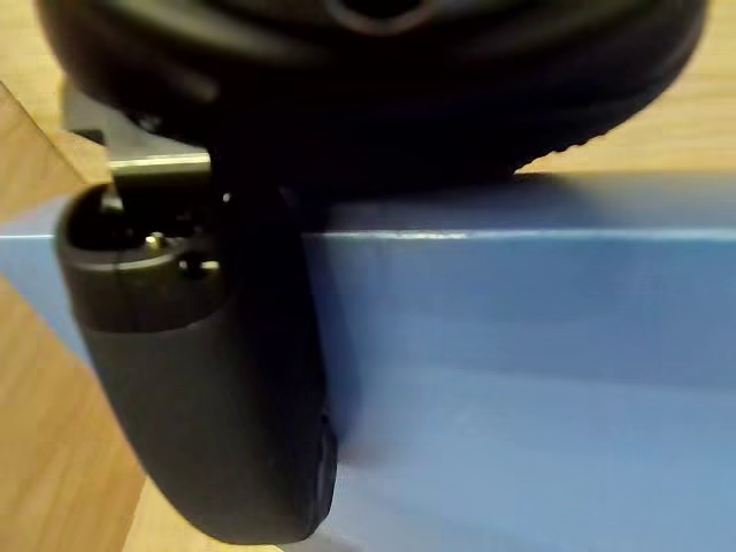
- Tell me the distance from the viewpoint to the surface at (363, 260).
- Approx. 62 millimetres.
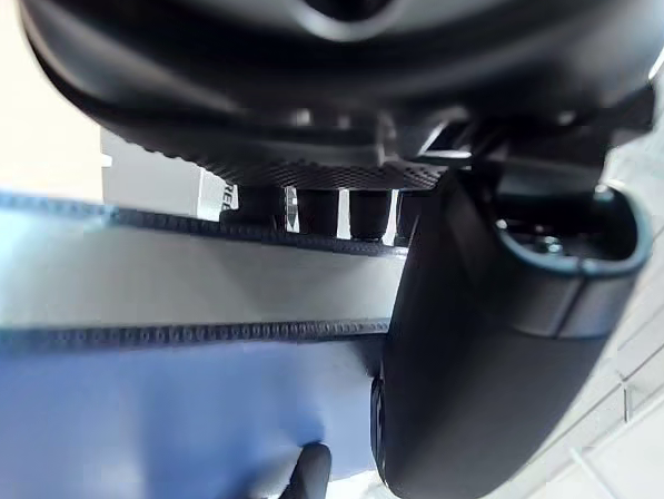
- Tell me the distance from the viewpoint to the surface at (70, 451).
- Approx. 67 millimetres.
